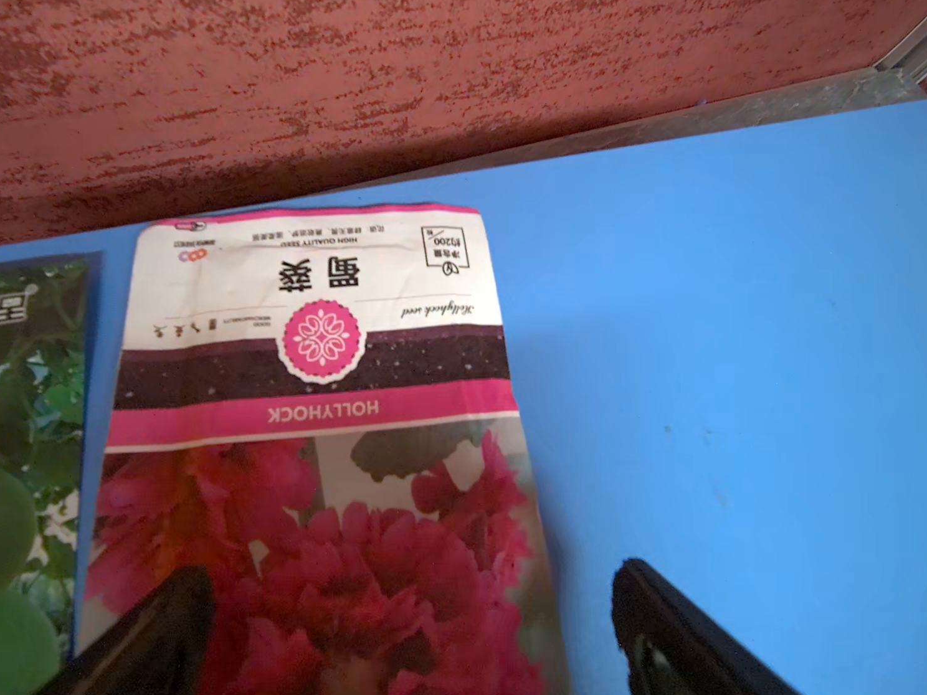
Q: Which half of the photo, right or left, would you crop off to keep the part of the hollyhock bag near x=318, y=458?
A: right
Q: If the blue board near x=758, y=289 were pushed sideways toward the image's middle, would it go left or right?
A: left
